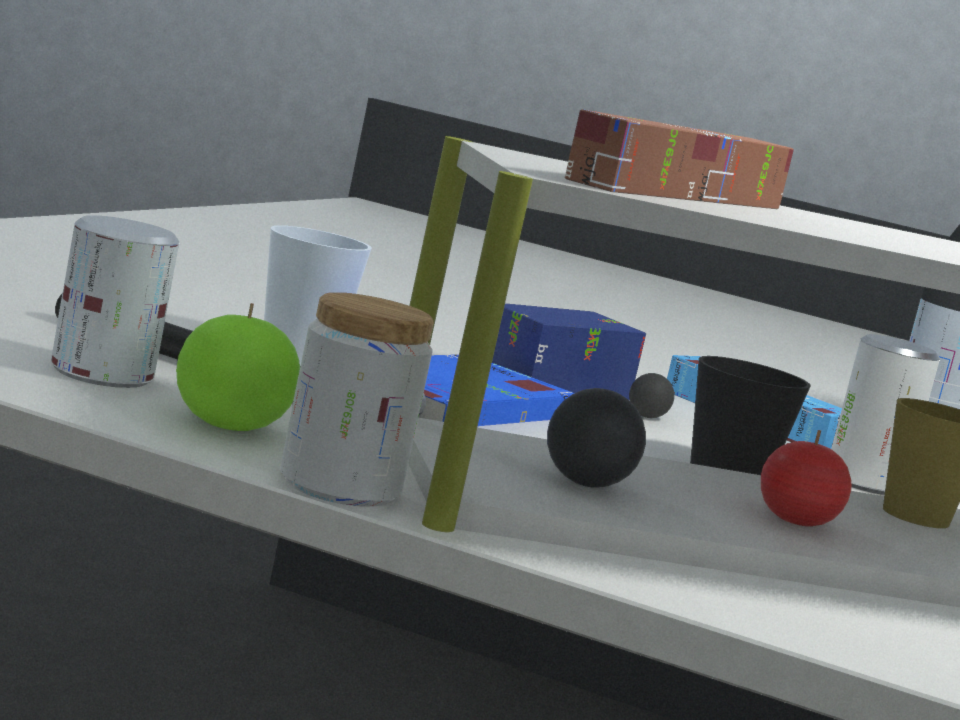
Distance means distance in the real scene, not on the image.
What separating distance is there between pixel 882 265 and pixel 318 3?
9.206ft

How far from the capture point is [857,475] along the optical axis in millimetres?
1416

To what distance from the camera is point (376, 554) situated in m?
1.047

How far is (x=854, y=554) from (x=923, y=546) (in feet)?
0.288

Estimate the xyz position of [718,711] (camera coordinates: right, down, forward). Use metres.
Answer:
(0.358, 0.528, 2.589)

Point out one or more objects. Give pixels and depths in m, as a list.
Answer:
- box [676,161]: 1.095 m

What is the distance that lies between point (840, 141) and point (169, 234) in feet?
8.585

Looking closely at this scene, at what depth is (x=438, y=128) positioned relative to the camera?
2.629 m

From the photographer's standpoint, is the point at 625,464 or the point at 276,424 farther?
the point at 276,424

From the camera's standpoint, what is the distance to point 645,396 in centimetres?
149.8

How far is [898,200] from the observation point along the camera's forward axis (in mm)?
3634

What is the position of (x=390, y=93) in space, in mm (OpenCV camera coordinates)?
(-194, -577, 3733)

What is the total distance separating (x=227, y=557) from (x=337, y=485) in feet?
6.195

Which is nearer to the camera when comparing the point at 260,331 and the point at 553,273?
the point at 260,331

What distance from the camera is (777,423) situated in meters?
1.330

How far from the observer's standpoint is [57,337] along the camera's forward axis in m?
1.224

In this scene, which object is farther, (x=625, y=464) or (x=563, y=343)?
(x=563, y=343)

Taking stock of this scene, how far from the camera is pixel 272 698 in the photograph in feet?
7.772
